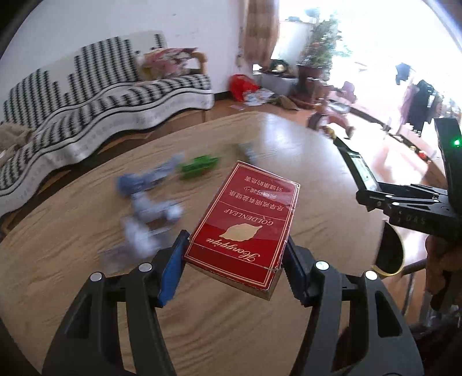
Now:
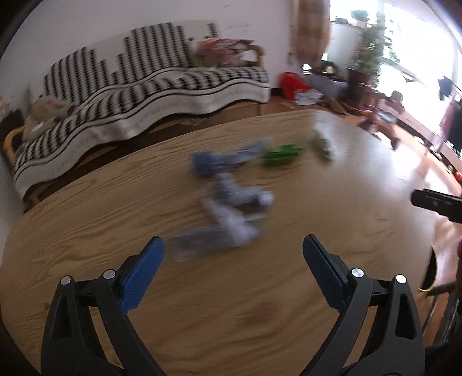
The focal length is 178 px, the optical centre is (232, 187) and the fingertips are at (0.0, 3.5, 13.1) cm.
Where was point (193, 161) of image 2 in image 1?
[117, 184]
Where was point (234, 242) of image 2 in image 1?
[141, 255]
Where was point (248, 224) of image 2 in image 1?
[153, 238]
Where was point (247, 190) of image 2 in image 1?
[157, 207]
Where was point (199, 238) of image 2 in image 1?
[123, 252]
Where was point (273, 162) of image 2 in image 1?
[190, 174]
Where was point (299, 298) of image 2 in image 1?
[210, 300]
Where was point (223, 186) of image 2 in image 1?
[136, 206]
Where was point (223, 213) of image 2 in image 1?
[133, 230]
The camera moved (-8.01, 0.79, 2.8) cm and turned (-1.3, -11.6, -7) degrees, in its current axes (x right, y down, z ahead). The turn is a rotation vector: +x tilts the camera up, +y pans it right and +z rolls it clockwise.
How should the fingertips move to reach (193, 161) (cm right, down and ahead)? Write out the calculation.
Match in image 1: (117, 184)
Lens distortion: too large to triangulate
Depth ~ 28.0 cm
Right of the camera ~ -6.2 cm
Down from the camera ~ -4.3 cm
Offset = (right, down, depth) - fingertips = (-6.2, -4.3, 28.0) - (0.0, 3.5, 13.1) = (-6.2, -7.8, 14.9) cm
Would the fingertips close on that exact spot? no
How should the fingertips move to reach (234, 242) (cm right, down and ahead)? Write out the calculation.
Match in image 1: (141, 255)
Lens distortion: too large to triangulate
Depth ~ 17.9 cm
Right of the camera ~ 0.3 cm
Down from the camera ~ 5.7 cm
Offset = (right, down, depth) - fingertips = (0.3, 5.7, 17.9) - (0.0, 3.5, 13.1) = (0.3, 2.2, 4.8) cm
Would the fingertips close on that exact spot? no
